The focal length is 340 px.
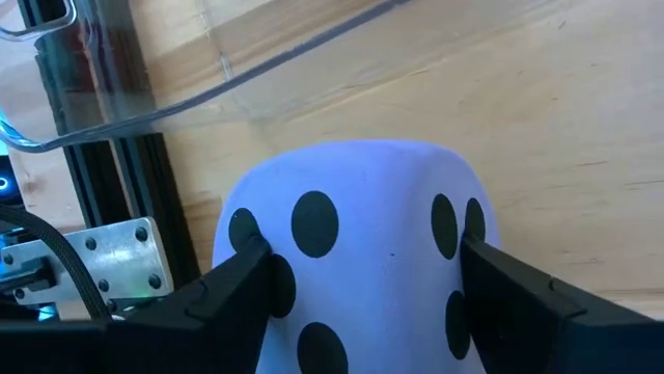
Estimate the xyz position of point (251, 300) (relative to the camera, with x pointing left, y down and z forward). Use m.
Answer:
(0.020, 0.027, 0.081)

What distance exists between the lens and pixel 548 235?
0.453 ft

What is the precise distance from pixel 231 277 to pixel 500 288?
6.2 centimetres

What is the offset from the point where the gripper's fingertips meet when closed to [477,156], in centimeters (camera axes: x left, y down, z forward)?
(-5.1, -3.3, 3.3)

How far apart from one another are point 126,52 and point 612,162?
0.840 feet

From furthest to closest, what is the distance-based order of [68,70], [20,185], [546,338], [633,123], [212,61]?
[20,185], [68,70], [212,61], [633,123], [546,338]

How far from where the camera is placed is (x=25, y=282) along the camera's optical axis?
224 mm

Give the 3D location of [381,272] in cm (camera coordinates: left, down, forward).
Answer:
(-1.1, 1.9, 7.8)

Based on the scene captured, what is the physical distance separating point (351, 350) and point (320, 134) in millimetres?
111

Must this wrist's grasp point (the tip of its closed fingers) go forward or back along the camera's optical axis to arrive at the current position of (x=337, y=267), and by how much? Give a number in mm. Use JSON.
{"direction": "back", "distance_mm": 26}

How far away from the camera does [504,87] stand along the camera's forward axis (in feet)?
0.439

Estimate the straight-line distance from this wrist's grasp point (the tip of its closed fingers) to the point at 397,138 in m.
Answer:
0.064

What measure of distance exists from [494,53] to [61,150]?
0.282 m

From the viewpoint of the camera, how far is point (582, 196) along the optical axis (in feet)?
0.430

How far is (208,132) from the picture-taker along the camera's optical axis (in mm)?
194

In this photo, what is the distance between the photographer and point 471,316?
0.297 feet

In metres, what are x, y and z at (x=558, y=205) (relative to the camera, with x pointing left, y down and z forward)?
(-0.090, 0.006, 0.135)

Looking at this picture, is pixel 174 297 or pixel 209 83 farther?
pixel 209 83

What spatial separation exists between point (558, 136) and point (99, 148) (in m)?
0.267

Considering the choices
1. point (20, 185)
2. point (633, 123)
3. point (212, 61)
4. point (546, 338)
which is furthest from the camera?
point (20, 185)

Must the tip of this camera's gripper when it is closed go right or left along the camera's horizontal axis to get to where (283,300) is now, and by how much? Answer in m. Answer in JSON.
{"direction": "left", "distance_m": 0.024}

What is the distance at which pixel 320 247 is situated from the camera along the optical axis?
0.287 feet

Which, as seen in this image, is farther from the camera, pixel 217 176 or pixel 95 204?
pixel 95 204

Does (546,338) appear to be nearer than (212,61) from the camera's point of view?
Yes

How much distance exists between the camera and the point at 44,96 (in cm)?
22.0

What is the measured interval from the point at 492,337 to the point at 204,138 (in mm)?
175

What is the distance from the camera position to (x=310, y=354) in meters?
0.086
